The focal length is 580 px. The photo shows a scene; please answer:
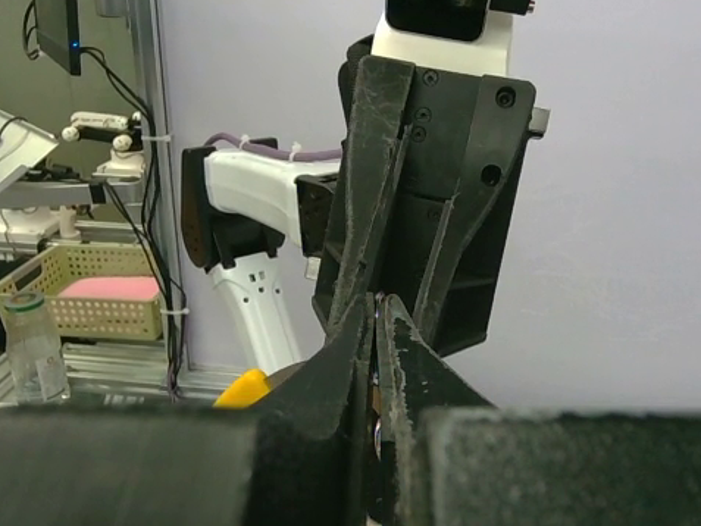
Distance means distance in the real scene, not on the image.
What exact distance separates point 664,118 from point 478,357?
16.61 inches

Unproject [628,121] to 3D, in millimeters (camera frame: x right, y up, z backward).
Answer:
(352, 179, -700)

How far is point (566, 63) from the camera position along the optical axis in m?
0.682

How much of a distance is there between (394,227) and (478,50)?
0.081 m

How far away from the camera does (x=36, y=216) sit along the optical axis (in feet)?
4.486

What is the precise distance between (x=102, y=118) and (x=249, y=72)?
1.286 m

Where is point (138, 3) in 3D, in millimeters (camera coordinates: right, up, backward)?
(-258, 316, -696)

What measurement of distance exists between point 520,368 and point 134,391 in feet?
1.904

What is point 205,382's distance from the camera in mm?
906

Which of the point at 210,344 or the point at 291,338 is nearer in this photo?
the point at 291,338

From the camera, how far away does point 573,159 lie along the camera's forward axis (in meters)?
0.729

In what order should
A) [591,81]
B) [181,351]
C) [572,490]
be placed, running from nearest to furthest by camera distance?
[572,490] < [591,81] < [181,351]

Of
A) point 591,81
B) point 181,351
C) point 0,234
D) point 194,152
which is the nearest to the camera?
point 194,152

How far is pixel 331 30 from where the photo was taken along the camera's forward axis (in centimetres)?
69.7

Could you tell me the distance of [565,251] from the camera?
30.85 inches

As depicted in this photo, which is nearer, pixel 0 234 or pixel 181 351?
pixel 181 351

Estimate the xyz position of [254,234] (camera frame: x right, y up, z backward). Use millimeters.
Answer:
(-94, 29, -576)

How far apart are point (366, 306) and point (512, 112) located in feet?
0.363

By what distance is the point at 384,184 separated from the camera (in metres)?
0.199

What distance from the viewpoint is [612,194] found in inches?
29.20

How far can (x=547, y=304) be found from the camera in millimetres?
820

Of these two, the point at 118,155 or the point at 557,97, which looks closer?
the point at 557,97

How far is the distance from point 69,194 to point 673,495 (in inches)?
33.69
